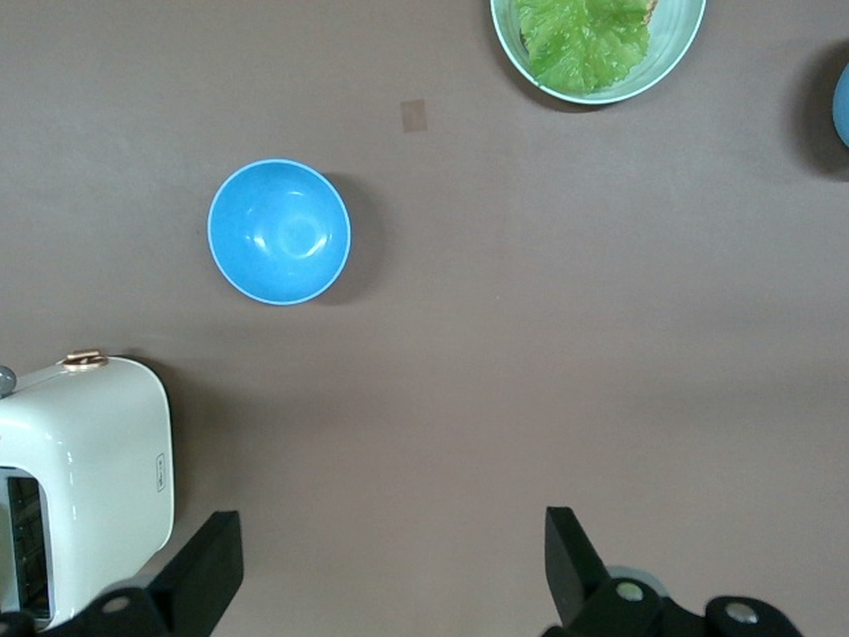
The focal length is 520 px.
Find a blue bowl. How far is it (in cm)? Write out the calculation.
Pixel: (279, 231)
Endpoints: (279, 159), (279, 304)
Span in the image = 304 - 159 = 145 px
True span ≈ 13.7 cm
Distance from the camera = focal length * true span / span in the image = 520 * 13.7 / 145 = 49.1 cm
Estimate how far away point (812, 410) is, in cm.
55.5
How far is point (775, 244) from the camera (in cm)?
52.6
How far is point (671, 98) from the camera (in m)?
0.504
